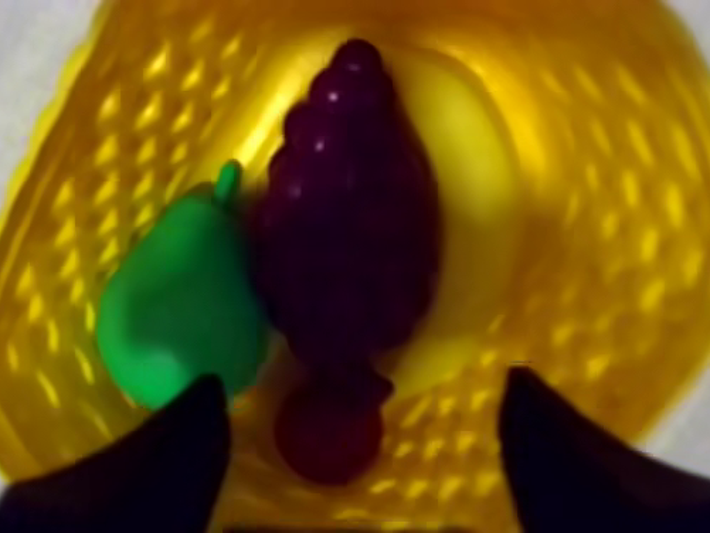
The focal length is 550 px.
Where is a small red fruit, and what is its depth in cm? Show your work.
Position in the image: (326, 434)
Endpoints: (276, 417), (377, 456)
Apparent span = √((377 − 276)² + (456 − 417)²) = 108 px
Physical span ≈ 4.2 cm
Depth = focal length × physical span / apparent span = 550 × 4.2 / 108 = 21.4 cm
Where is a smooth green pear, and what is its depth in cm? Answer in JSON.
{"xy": [177, 305], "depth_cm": 16.6}
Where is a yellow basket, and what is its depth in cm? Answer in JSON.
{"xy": [631, 213], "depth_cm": 17.8}
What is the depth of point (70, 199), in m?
0.135
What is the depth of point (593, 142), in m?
0.182
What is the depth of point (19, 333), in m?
0.142
